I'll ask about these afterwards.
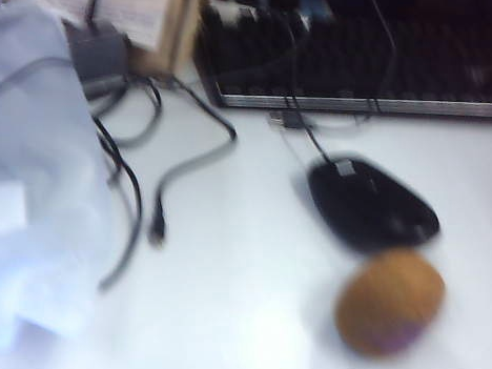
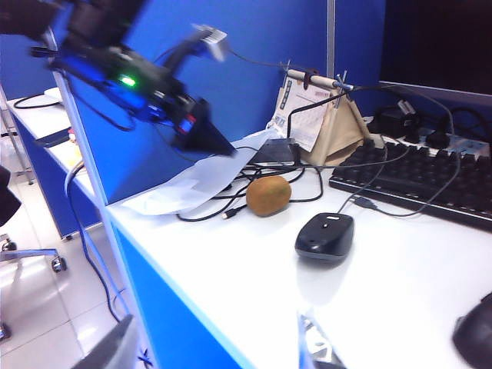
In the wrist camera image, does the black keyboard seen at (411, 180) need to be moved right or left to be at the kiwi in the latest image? Left.
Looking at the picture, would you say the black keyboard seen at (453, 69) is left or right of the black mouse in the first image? Right.
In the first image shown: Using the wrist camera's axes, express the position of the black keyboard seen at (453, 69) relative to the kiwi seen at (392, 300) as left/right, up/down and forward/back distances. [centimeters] 18.1 cm right, 21.0 cm up and 26.5 cm forward.
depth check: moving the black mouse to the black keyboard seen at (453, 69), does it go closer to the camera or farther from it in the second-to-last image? Farther.
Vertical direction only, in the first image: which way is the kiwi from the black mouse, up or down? Down.
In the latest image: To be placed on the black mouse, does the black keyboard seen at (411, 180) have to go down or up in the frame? Down.
